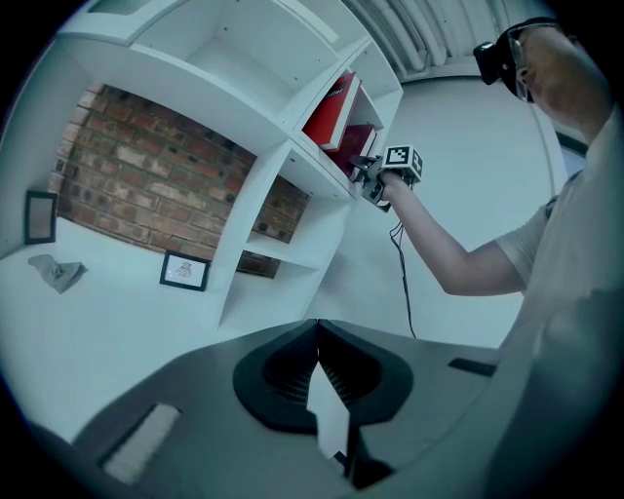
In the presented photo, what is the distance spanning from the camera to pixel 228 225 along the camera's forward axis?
16.14 inches

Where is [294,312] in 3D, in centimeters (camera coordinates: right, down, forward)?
(-7.3, 23.1, 51.1)

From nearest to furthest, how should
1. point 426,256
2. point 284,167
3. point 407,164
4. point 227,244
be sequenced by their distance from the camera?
point 407,164 → point 426,256 → point 227,244 → point 284,167

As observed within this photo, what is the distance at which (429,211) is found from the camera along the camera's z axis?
60.0cm

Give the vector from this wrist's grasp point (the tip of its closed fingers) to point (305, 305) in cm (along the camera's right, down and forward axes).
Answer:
(-4.1, 14.7, 39.4)

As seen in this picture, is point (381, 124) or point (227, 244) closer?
point (227, 244)

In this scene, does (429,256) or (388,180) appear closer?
(429,256)

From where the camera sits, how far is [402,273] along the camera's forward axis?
0.632m

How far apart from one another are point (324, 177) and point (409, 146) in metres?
0.225

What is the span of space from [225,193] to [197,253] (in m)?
0.258

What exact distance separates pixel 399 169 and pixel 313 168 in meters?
0.207

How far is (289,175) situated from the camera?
0.472 metres

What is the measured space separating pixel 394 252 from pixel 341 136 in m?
0.575

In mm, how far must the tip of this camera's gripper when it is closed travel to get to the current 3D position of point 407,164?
343

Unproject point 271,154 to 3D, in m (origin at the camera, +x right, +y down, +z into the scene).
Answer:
(-0.109, -0.237, 0.324)

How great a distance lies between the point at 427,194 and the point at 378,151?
14.83 inches

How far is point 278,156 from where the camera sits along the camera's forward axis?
28.7 centimetres

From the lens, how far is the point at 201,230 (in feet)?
1.542

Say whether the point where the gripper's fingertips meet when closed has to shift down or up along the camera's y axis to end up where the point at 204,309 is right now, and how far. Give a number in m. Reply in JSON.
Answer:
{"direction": "down", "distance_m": 0.130}

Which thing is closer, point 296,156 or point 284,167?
point 296,156

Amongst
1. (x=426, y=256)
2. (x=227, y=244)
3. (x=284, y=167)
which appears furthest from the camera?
(x=284, y=167)

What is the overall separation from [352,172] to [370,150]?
14.2cm

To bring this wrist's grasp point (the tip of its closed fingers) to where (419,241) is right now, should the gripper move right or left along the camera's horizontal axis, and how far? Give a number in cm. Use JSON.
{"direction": "right", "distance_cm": 23.1}

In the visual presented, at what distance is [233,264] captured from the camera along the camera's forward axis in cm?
30.0

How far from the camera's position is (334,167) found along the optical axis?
0.370 m

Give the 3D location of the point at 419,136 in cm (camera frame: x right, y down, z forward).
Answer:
(65.3, -70.3, 67.4)

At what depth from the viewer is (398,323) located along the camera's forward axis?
0.586m
